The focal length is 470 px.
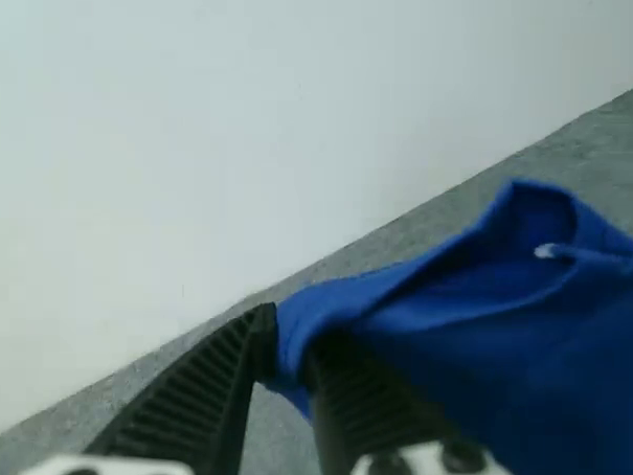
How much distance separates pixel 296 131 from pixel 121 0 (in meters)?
0.189

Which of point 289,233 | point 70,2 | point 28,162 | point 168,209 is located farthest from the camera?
point 289,233

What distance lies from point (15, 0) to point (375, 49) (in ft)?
1.001

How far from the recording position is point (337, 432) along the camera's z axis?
0.086m

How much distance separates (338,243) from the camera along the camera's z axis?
57.0 cm

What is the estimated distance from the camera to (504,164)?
0.540 m

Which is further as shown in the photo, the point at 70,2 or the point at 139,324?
the point at 139,324

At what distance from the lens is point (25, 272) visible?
1.640ft

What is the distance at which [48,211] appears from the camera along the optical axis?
469 mm

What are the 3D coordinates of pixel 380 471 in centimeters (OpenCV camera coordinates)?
(1.0, 3.6, 7.3)

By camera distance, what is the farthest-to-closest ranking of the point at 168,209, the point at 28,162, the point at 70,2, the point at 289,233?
the point at 289,233, the point at 168,209, the point at 28,162, the point at 70,2

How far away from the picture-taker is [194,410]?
0.295ft

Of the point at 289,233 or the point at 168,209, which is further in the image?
the point at 289,233

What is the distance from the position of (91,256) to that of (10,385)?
223 millimetres

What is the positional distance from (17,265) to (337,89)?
379mm

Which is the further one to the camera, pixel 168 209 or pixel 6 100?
pixel 168 209

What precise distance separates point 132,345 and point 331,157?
33.9cm

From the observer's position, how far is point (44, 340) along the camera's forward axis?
0.553m

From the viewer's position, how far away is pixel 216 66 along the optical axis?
0.428m

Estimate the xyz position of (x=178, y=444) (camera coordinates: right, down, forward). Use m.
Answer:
(-0.024, 0.036, 0.081)

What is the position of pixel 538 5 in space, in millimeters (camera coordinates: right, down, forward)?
(214, -224, 460)

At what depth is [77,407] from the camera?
0.578 m

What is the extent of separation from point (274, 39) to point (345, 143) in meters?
0.129
